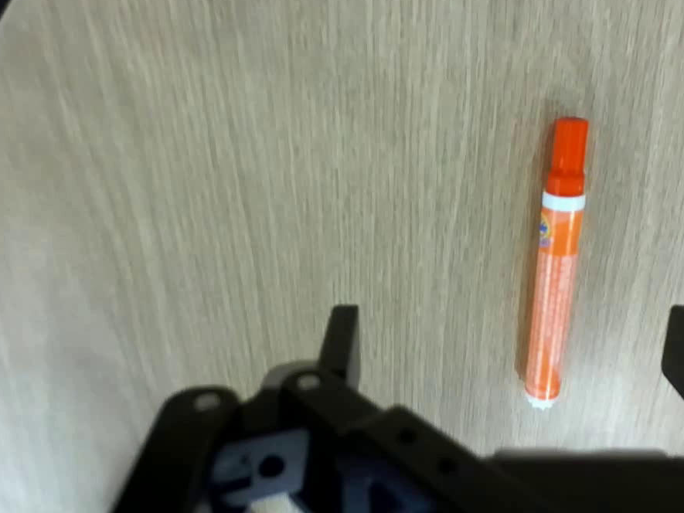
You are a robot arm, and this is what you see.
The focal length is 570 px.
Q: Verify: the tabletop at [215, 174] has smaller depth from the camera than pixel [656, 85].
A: No.
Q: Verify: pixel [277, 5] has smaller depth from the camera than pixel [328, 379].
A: No.
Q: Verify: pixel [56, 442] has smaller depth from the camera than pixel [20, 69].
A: No.
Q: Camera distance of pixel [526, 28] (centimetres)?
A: Around 19.2 centimetres.
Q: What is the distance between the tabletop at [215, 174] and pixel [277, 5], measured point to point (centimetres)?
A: Around 6.7 centimetres.
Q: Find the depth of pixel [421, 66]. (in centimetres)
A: Around 20.2 centimetres.
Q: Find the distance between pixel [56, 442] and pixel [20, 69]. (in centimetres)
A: Around 18.4 centimetres.
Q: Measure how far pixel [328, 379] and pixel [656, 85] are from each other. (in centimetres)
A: Around 16.4 centimetres.
